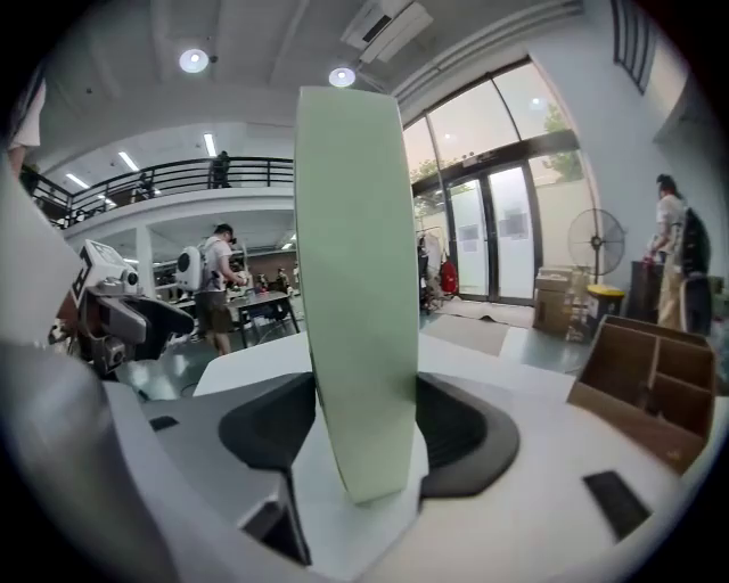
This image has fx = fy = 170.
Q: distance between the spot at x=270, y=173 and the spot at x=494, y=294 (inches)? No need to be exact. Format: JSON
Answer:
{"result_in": 204}
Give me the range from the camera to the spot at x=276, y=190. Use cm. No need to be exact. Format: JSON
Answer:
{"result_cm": 292}
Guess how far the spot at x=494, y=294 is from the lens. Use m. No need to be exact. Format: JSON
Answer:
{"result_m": 2.62}
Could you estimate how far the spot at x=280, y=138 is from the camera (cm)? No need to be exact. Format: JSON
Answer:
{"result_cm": 319}
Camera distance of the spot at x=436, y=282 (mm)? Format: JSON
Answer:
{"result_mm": 3062}
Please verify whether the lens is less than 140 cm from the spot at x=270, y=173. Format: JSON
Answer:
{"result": false}
